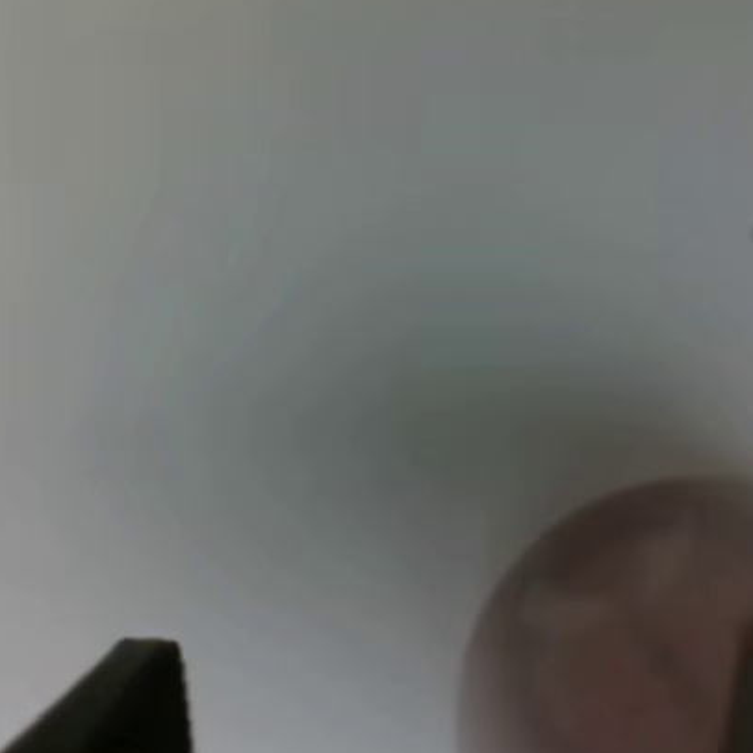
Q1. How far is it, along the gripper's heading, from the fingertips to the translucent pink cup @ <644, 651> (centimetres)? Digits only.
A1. 3.3

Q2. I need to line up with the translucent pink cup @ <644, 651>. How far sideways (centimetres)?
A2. right 2.8

